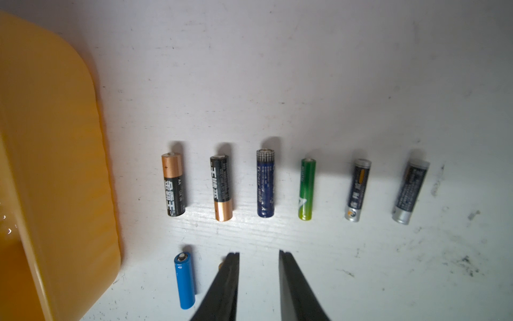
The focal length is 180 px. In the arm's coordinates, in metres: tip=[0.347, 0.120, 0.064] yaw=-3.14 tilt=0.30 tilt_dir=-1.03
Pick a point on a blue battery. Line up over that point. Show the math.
Blue battery: pixel (264, 154)
Going straight down, the gripper lands at: (265, 220)
Error right in the image: about -0.001 m
Error up in the image: about 0.047 m
Image right, in the arm's axes = (cos(yaw), sin(yaw)) = (cos(-3.14), sin(-3.14)) = (-1.000, -0.002)
Image up, in the arm's axes = (-sin(yaw), cos(yaw)) = (0.002, -1.000)
Move = error right * image right + error up * image up = -0.001 * (-1.000, -0.002) + 0.047 * (0.002, -1.000) = (0.001, -0.047) m
Target = tip + move = (0.347, 0.120) + (0.001, -0.047) = (0.348, 0.073) m
Distance to move = sqrt(0.001^2 + (-0.047)^2) = 0.047 m
Already lined up (within 0.02 m)? 0.047 >= 0.02, so no
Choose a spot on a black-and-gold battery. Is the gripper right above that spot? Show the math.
Black-and-gold battery: pixel (171, 158)
Going straight down, the gripper lands at: (265, 220)
Error right in the image: about -0.072 m
Error up in the image: about 0.041 m
Image right, in the arm's axes = (cos(yaw), sin(yaw)) = (cos(-3.14), sin(-3.14)) = (-1.000, -0.002)
Image up, in the arm's axes = (-sin(yaw), cos(yaw)) = (0.002, -1.000)
Move = error right * image right + error up * image up = -0.072 * (-1.000, -0.002) + 0.041 * (0.002, -1.000) = (0.072, -0.041) m
Target = tip + move = (0.347, 0.120) + (0.072, -0.041) = (0.419, 0.079) m
Distance to move = sqrt(0.072^2 + (-0.041)^2) = 0.083 m
Lined up (within 0.02 m)? 0.083 >= 0.02, so no
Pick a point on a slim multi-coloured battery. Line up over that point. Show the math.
Slim multi-coloured battery: pixel (417, 166)
Going straight down, the gripper lands at: (265, 220)
Error right in the image: about 0.097 m
Error up in the image: about 0.042 m
Image right, in the arm's axes = (cos(yaw), sin(yaw)) = (cos(-3.14), sin(-3.14)) = (-1.000, -0.002)
Image up, in the arm's axes = (-sin(yaw), cos(yaw)) = (0.002, -1.000)
Move = error right * image right + error up * image up = 0.097 * (-1.000, -0.002) + 0.042 * (0.002, -1.000) = (-0.097, -0.042) m
Target = tip + move = (0.347, 0.120) + (-0.097, -0.042) = (0.250, 0.078) m
Distance to move = sqrt((-0.097)^2 + (-0.042)^2) = 0.106 m
Already lined up (within 0.02 m)? 0.106 >= 0.02, so no
